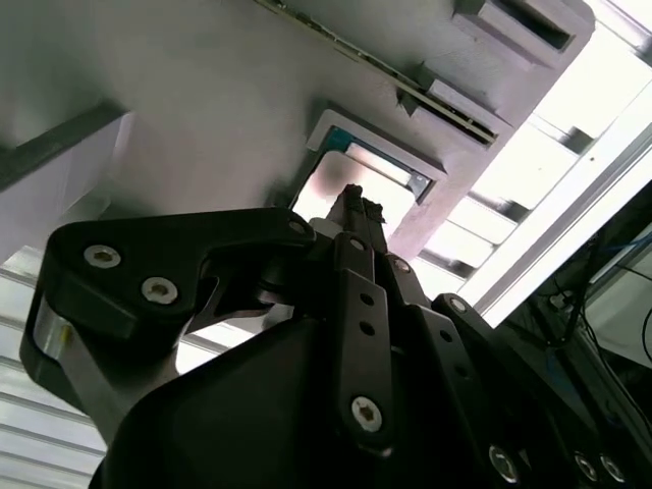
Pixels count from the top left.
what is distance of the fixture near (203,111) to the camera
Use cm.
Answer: around 16.4 centimeters
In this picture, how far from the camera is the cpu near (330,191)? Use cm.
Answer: around 16.6 centimeters
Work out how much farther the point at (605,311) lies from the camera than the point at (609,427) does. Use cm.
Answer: around 35.4 centimeters
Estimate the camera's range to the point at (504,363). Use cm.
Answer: around 9.9 centimeters
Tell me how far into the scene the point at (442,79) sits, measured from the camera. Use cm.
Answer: around 15.2 centimeters
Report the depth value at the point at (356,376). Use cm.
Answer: around 6.9 centimeters
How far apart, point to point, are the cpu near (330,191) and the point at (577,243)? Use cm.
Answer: around 13.2 centimeters
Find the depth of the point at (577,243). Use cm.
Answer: around 20.2 centimeters
